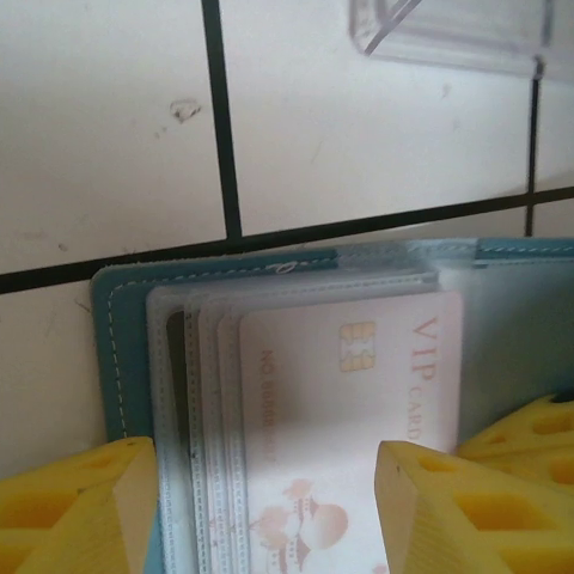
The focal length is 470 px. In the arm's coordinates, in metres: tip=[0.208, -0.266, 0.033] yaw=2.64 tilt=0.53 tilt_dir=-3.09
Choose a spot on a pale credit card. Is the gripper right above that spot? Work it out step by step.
Pale credit card: pixel (346, 407)
Spot straight below the gripper: (242, 436)
Error right in the image ~ 0.025 m
Error up in the image ~ 0.002 m
Image right, in the arm's axes = (cos(yaw), sin(yaw)) = (cos(2.64), sin(2.64)) = (-0.877, 0.481)
Image up, in the arm's axes = (-sin(yaw), cos(yaw)) = (-0.481, -0.877)
Move = error right * image right + error up * image up = 0.025 * (-0.877, 0.481) + 0.002 * (-0.481, -0.877) = (-0.023, 0.010) m
Target = tip + move = (0.208, -0.266) + (-0.023, 0.010) = (0.185, -0.256) m
Length of the move = sqrt((-0.023)**2 + 0.010**2) = 0.025 m
Lined up (within 0.02 m)? 0.025 >= 0.02, so no
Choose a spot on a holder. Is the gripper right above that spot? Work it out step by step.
Holder: pixel (453, 30)
Spot straight below the gripper: (242, 436)
Error right in the image ~ 0.065 m
Error up in the image ~ 0.094 m
Image right, in the arm's axes = (cos(yaw), sin(yaw)) = (cos(2.64), sin(2.64)) = (-0.877, 0.481)
Image up, in the arm's axes = (-sin(yaw), cos(yaw)) = (-0.481, -0.877)
Move = error right * image right + error up * image up = 0.065 * (-0.877, 0.481) + 0.094 * (-0.481, -0.877) = (-0.102, -0.051) m
Target = tip + move = (0.208, -0.266) + (-0.102, -0.051) = (0.106, -0.317) m
Length of the move = sqrt((-0.102)**2 + (-0.051)**2) = 0.114 m
Lined up (within 0.02 m)? 0.114 >= 0.02, so no
